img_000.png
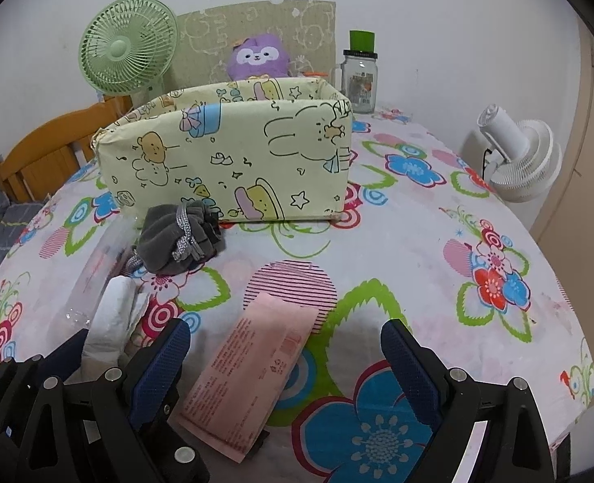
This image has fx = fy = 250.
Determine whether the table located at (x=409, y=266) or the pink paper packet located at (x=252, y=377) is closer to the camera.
pink paper packet
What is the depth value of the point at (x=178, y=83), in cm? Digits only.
51.2
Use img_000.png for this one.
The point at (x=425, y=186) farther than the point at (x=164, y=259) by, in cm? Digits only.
10.4
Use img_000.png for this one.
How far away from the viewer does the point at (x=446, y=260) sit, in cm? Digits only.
17.2
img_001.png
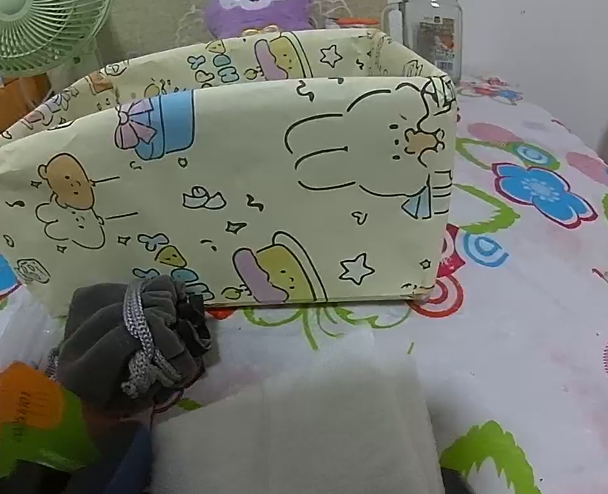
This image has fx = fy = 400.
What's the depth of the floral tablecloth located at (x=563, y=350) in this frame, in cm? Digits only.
14.4
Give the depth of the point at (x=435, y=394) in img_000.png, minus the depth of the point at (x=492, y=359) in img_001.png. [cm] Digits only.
-8.4
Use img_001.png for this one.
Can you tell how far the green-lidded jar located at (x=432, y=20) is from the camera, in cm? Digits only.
40.6
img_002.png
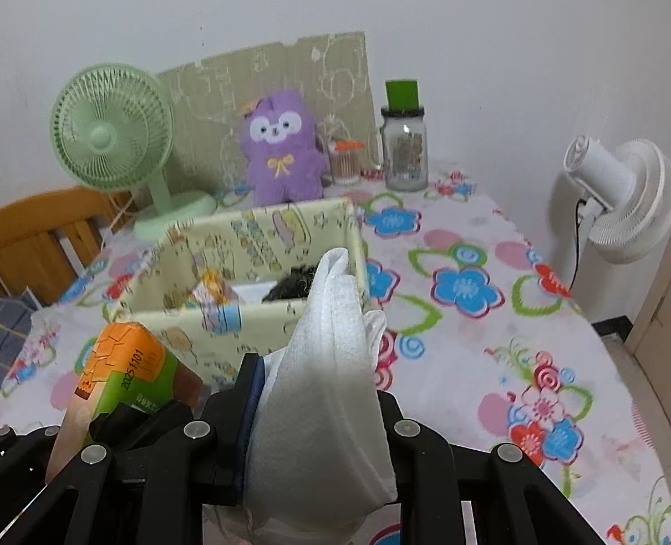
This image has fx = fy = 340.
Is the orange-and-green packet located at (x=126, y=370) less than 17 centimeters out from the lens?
yes
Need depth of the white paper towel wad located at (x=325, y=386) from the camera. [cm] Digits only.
6.3
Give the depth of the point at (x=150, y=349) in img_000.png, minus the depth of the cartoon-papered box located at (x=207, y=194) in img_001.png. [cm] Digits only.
-5.5
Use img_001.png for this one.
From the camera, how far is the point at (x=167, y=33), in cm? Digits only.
53.6
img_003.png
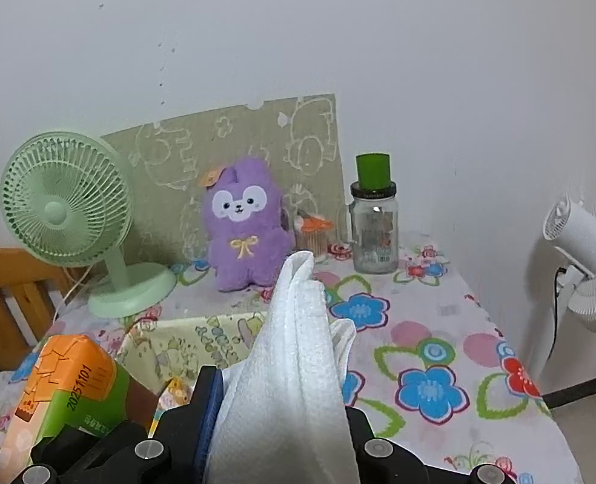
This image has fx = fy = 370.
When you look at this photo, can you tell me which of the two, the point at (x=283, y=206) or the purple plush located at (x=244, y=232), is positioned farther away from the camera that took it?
point at (x=283, y=206)
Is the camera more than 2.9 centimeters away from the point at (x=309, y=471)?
yes
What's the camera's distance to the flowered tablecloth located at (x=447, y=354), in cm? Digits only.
40.6
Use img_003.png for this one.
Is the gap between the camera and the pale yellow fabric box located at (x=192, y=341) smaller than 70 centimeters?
yes
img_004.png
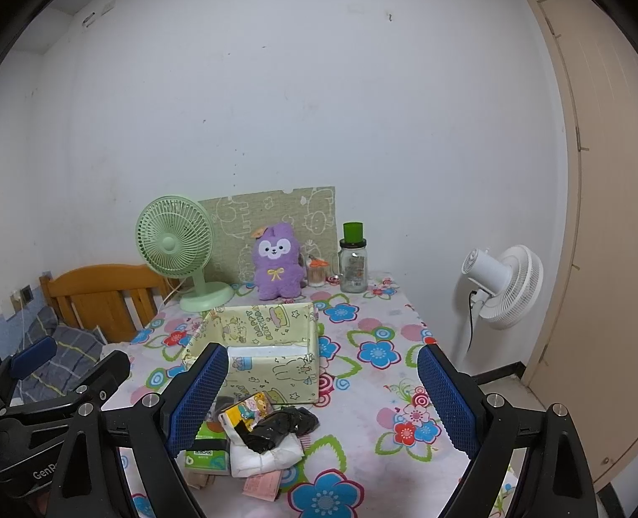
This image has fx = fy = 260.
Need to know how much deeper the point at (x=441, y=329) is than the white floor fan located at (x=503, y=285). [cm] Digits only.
27.1
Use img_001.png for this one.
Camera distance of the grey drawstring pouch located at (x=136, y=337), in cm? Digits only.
12.4
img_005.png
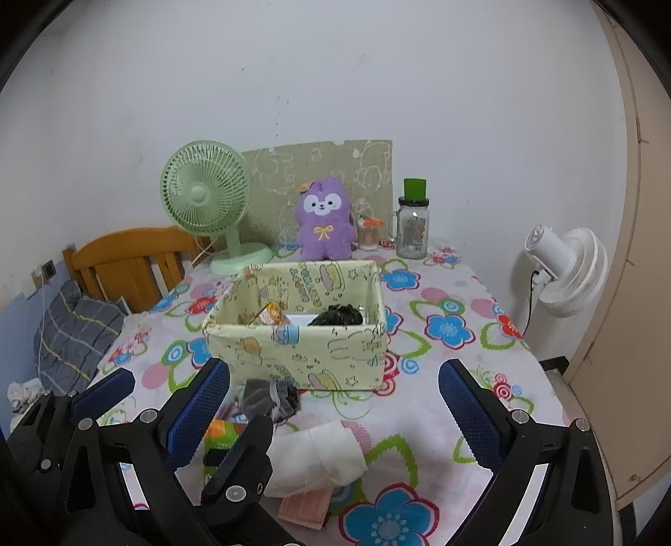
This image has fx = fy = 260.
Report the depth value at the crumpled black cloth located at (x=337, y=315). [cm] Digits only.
34.3
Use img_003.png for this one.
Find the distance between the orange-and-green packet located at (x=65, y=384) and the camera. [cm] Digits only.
9.2
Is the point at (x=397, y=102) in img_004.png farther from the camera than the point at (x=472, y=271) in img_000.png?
yes
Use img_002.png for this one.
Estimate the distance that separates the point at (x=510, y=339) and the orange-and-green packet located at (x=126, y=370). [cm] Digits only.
30.2
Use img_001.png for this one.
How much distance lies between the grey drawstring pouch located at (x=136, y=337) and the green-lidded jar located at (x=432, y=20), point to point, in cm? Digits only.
46.7
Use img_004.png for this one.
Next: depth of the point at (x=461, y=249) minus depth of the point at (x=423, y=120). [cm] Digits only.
13.3
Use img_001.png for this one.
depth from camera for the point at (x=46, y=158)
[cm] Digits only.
11.8
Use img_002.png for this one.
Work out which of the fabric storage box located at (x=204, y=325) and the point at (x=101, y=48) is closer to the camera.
fabric storage box located at (x=204, y=325)
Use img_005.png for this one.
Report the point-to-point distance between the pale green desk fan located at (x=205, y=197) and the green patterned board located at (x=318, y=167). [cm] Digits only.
31.2
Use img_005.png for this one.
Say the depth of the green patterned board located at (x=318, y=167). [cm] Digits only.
63.3
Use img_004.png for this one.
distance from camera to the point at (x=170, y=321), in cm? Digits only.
59.9
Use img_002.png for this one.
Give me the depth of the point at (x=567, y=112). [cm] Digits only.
59.4
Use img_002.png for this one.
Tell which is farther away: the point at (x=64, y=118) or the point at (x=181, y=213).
point at (x=181, y=213)
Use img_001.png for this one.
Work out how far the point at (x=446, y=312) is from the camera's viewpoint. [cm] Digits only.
16.6
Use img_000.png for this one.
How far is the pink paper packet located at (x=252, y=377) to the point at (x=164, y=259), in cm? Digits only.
9.5
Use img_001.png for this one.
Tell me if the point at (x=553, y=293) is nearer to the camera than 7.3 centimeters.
no
